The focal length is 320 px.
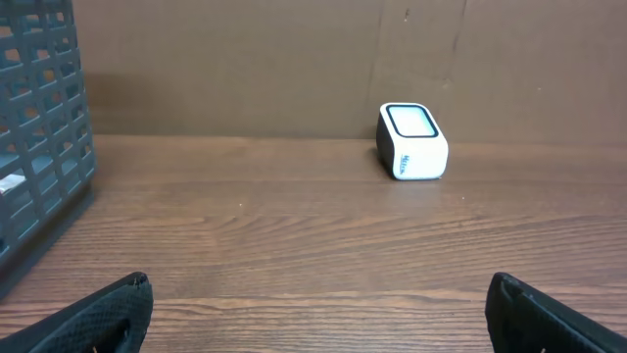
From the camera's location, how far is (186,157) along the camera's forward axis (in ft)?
1.73

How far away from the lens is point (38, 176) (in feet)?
0.97

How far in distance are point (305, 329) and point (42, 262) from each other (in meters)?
0.27

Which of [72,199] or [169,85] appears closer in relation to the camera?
[72,199]

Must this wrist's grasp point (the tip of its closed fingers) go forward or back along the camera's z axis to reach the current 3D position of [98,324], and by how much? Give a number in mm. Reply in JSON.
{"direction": "back", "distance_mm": 22}

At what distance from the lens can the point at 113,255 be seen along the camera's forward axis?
0.33 metres

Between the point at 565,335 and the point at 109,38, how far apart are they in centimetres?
67.1

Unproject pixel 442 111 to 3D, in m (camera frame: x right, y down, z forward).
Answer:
(0.253, -0.131, 0.626)

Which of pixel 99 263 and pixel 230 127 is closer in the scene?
pixel 99 263

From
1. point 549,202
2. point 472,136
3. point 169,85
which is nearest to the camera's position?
point 549,202

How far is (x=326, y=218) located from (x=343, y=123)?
0.28 meters

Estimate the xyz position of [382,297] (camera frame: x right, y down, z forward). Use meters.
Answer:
(0.065, 0.115, 0.304)

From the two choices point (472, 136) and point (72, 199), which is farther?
point (472, 136)

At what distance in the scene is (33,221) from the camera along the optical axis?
294 millimetres

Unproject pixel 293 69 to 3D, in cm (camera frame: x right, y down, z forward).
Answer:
(-3.7, -19.5, 57.2)

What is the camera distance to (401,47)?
563 mm

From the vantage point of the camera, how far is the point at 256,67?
56.7 cm

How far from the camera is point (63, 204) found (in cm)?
33.6

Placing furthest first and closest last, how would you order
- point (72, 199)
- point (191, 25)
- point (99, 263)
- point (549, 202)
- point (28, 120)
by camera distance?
point (191, 25)
point (549, 202)
point (72, 199)
point (99, 263)
point (28, 120)

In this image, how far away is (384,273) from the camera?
1.082 feet

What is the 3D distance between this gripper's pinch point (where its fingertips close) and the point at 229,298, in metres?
0.23

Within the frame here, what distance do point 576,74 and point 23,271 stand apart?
884mm

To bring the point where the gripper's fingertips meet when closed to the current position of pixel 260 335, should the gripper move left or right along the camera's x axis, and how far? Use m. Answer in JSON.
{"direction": "left", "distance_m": 0.044}

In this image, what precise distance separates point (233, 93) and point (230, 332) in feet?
1.44

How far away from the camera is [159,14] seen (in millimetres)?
520

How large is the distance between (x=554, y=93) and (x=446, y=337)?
58.7cm

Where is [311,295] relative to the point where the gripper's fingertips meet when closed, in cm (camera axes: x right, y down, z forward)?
(-0.2, 7.8, 20.6)
